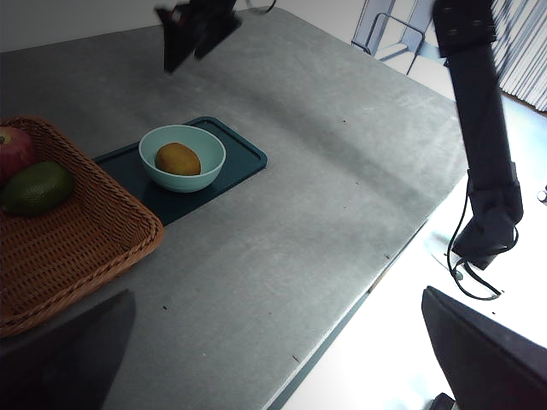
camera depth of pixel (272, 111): 78.8 cm
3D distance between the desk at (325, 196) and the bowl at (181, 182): 23.4 cm
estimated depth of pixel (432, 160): 78.7 cm
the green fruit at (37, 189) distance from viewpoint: 45.4 cm
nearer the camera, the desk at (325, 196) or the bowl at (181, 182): the bowl
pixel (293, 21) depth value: 115.6 cm
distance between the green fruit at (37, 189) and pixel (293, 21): 93.5 cm
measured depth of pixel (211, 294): 46.8 cm
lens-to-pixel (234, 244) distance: 53.0 cm
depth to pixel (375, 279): 53.8 cm
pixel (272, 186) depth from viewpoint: 63.0 cm
